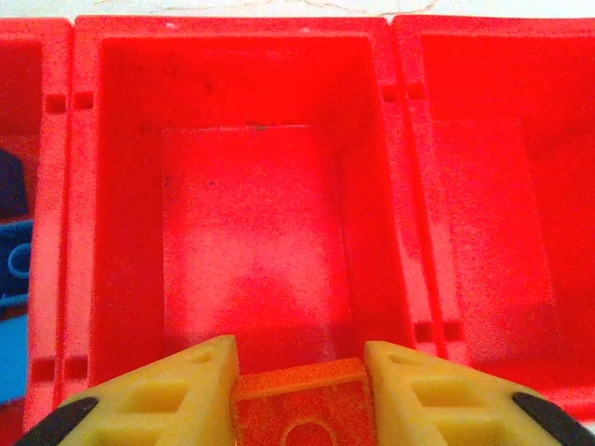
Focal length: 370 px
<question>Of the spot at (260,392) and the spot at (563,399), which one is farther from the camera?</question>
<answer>the spot at (563,399)</answer>
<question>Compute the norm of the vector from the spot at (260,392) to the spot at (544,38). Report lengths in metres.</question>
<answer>around 0.175 meters</answer>
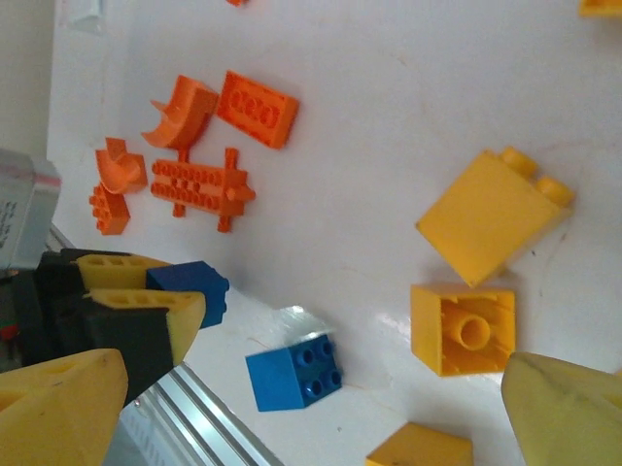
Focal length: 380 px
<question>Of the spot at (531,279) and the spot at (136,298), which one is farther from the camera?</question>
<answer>the spot at (136,298)</answer>
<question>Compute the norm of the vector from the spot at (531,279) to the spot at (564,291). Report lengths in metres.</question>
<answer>around 0.012 meters</answer>
